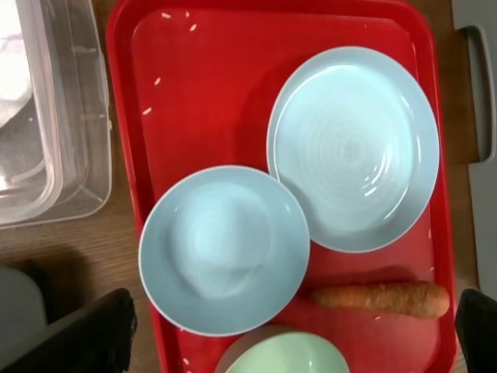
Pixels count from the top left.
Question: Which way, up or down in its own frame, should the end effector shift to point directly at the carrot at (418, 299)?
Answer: down

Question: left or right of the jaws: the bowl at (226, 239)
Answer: left

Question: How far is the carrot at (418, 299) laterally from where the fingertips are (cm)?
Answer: 11.6 right

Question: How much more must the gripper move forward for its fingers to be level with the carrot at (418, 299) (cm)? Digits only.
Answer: 17.0

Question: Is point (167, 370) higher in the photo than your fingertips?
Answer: no

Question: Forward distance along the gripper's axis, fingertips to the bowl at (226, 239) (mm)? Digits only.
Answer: 159

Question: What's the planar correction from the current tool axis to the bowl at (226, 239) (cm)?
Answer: 5.9 left, 8.8 down

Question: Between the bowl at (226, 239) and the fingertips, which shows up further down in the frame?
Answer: the fingertips

